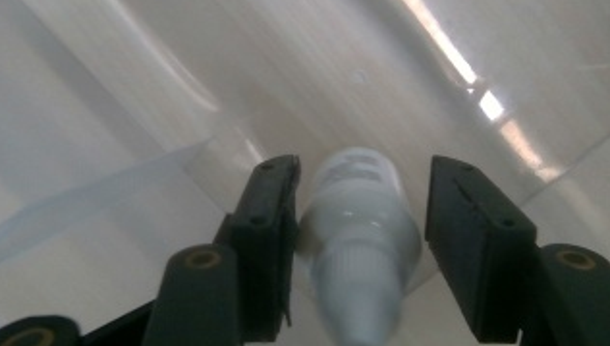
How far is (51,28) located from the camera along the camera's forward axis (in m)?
0.15

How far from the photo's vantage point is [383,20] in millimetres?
141

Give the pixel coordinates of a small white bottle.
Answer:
(360,248)

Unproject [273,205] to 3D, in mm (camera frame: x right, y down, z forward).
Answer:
(-6, 6, 81)

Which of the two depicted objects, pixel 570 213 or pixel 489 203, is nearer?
pixel 489 203

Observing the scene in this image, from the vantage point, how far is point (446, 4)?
0.14 metres

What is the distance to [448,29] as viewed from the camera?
14.1 centimetres

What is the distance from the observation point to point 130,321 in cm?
6.6

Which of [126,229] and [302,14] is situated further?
[126,229]

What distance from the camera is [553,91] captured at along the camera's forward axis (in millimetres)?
143

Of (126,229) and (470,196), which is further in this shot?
(126,229)

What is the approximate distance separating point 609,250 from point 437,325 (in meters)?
0.07

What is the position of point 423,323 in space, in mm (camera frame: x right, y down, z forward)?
(48, 61, 169)

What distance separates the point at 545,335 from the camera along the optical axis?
0.06 m

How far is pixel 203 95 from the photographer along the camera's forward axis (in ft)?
0.50

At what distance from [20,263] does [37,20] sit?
0.10 metres

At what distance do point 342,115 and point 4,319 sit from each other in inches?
6.41

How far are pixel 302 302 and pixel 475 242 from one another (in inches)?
4.21
